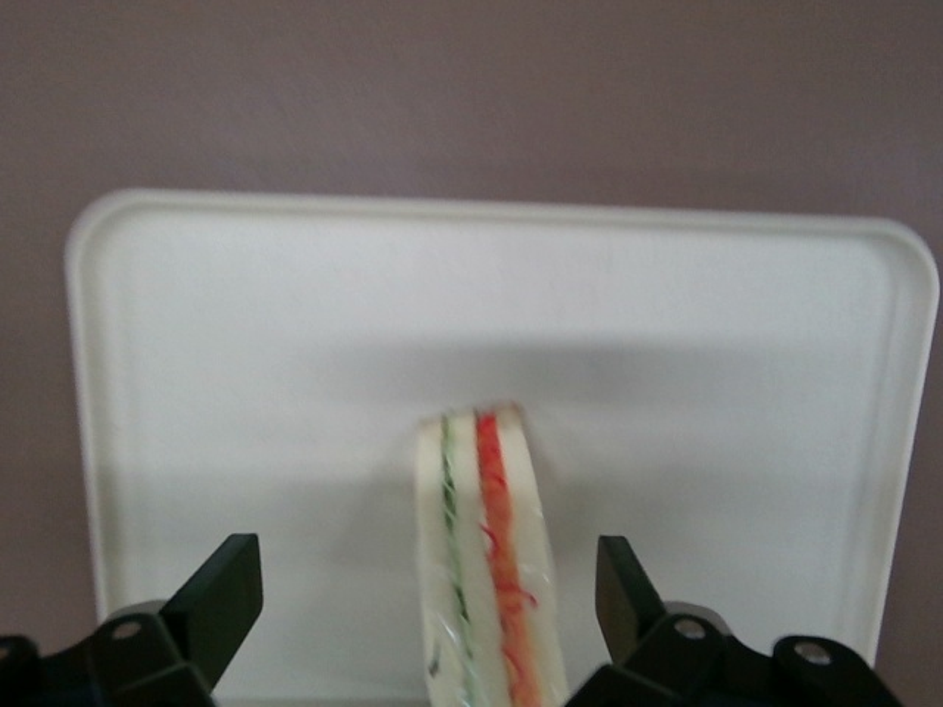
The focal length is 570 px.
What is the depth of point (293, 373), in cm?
26.3
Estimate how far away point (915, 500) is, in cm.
28.3
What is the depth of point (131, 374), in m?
0.260
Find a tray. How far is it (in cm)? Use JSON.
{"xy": [712, 371], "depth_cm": 26.8}
